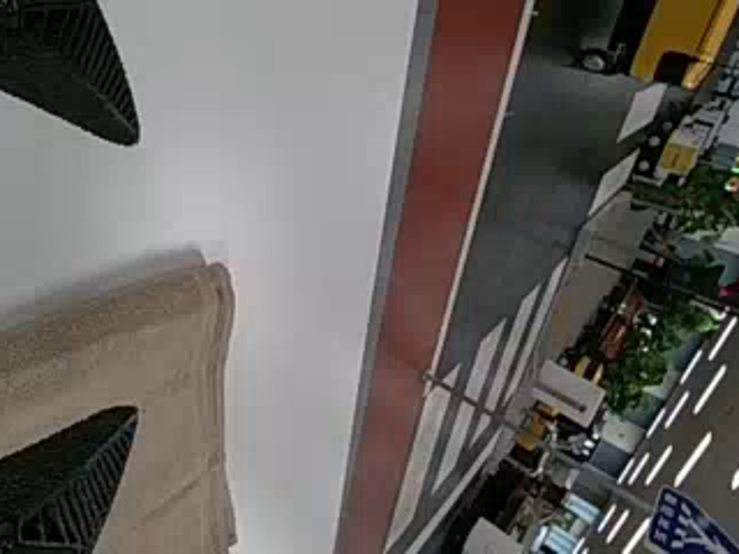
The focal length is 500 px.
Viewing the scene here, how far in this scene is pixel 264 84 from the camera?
0.333 meters

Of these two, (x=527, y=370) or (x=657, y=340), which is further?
(x=657, y=340)

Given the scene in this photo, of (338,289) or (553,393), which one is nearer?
(338,289)

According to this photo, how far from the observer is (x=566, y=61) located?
3.392 metres

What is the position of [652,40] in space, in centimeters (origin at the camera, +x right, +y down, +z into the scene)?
(177.9, -149.5, 323.1)

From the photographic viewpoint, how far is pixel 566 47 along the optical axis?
10.867 ft

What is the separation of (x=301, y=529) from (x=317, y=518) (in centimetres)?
3.7

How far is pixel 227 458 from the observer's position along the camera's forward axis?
0.487 meters

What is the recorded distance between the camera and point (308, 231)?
0.440 metres

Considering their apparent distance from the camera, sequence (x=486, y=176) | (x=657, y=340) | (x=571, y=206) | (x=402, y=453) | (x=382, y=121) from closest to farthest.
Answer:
(x=382, y=121) → (x=486, y=176) → (x=402, y=453) → (x=571, y=206) → (x=657, y=340)

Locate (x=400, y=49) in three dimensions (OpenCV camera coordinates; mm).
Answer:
(26, -196, 430)

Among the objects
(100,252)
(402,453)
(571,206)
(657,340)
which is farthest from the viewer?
(657,340)

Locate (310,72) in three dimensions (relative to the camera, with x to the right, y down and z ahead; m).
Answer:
(-0.043, -0.149, 0.361)

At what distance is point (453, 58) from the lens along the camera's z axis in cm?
221.0

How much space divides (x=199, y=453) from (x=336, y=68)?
340 millimetres

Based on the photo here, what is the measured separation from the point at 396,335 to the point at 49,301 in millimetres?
2761

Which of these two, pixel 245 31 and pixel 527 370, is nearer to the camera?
pixel 245 31

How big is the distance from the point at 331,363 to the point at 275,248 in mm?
210

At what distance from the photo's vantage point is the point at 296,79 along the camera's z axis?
0.354m

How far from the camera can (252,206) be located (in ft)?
1.220

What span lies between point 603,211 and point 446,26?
550.8cm

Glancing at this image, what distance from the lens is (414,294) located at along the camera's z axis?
9.697 feet

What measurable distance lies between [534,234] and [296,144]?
4.391 meters
